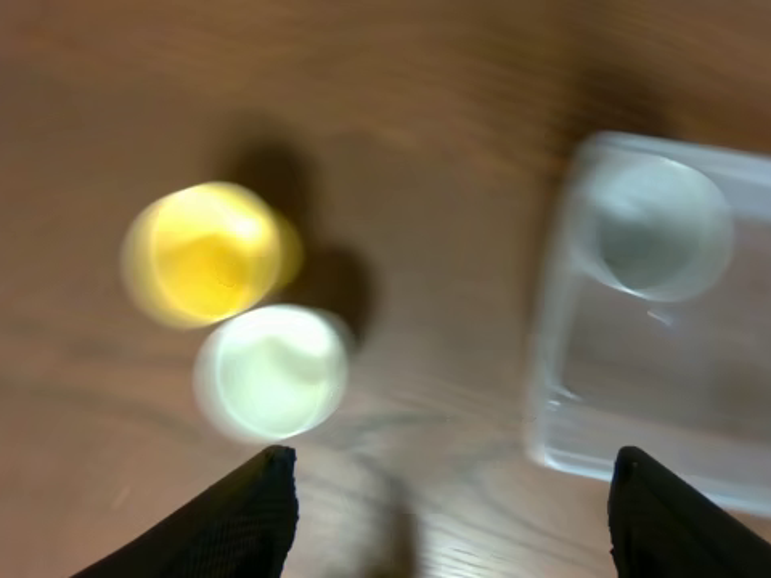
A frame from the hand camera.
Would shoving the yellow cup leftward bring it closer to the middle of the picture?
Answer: no
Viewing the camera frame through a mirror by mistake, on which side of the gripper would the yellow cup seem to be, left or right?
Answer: right
